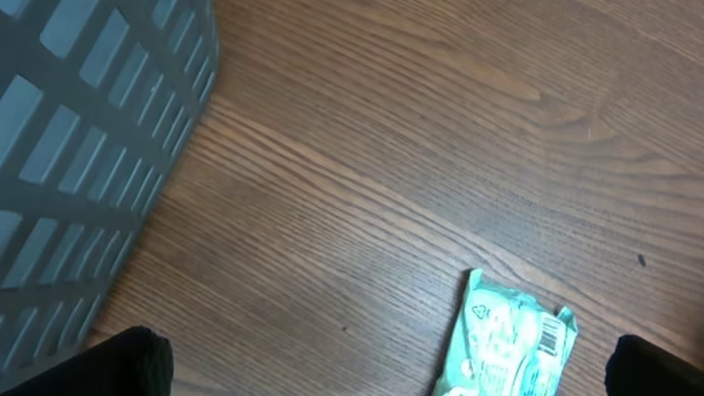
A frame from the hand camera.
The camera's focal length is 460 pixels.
<question>Is the small teal packet a place that the grey basket located at [73, 47] reaches by moving closer to the camera or farther from the camera? Format: JSON</question>
<answer>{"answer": "farther"}</answer>
<question>To reach the grey basket located at [73, 47], which vertical direction in the picture must the small teal packet travel? Format: JSON</question>
<answer>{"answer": "up"}</answer>
<question>Tell me if the grey basket located at [73, 47] is on the left or right side of the fingertips as seen in the image. Format: JSON</question>
<answer>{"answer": "left"}</answer>
<question>In this photo, is the gripper on the right or the left side of the small teal packet? Format: JSON</question>
<answer>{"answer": "left"}</answer>
